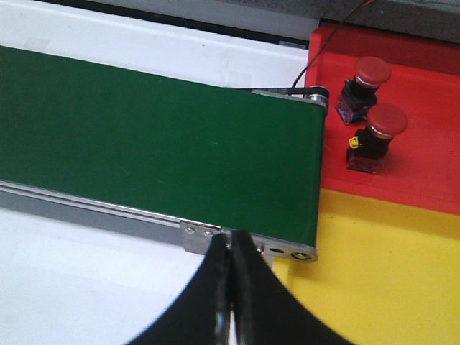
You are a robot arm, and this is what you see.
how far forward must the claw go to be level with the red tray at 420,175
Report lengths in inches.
10.7in.
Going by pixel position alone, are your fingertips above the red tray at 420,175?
No.
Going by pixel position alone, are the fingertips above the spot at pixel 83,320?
Yes.
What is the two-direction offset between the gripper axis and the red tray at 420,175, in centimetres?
21.0cm right, 8.1cm down.
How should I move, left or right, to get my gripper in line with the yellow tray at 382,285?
Right.
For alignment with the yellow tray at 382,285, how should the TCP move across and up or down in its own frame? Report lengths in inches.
5.5in right, 6.0in down.
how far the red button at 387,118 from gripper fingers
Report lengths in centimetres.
27.9cm.
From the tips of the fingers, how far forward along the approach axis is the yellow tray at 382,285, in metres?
0.175m.
